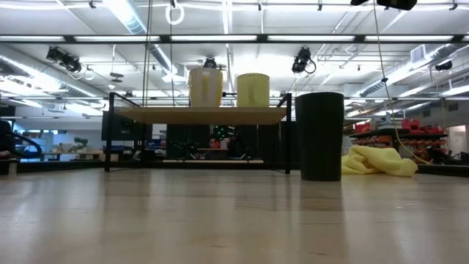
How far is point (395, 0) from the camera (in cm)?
37.3
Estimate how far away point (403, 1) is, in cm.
37.1
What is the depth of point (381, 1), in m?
0.39
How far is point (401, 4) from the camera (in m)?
0.37
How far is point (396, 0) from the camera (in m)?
0.37
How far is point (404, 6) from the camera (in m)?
0.37
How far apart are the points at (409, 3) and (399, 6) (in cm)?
1.8
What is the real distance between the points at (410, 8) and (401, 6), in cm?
1.3
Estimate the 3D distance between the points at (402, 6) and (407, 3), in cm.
0.8
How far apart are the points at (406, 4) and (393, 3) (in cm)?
1.8
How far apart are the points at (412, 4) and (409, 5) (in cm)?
0.5
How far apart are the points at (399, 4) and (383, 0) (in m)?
0.03
